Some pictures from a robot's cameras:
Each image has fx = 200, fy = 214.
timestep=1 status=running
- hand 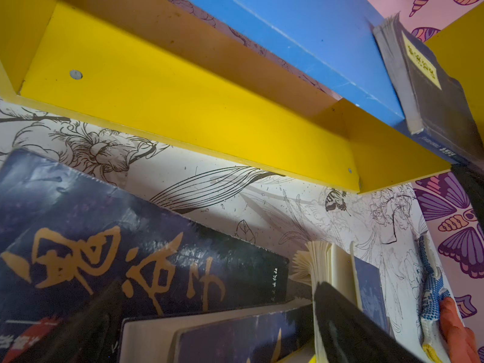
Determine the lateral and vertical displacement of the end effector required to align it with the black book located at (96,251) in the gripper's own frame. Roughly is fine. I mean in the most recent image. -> left 6 centimeters, up 0 centimeters
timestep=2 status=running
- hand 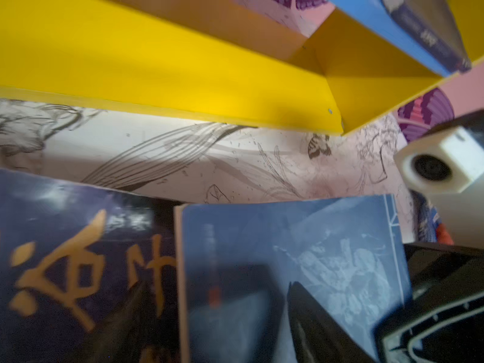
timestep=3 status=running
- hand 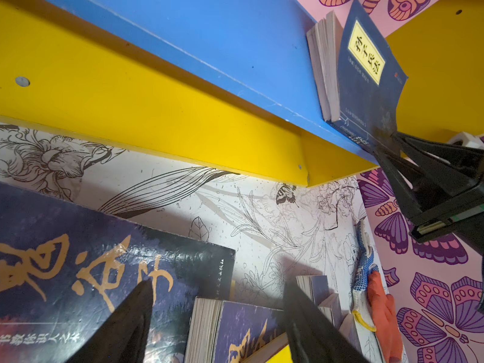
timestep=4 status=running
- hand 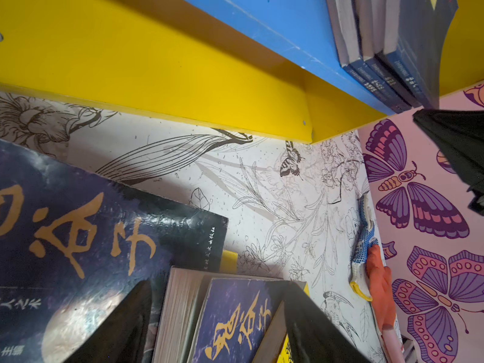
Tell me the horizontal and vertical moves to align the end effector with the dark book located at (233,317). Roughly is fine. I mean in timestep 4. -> right 1 centimeter, down 8 centimeters
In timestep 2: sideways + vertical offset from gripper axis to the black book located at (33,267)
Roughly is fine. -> left 7 centimeters, up 2 centimeters
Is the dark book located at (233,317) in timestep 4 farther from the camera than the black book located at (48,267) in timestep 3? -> yes
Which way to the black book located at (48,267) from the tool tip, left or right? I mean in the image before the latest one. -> left
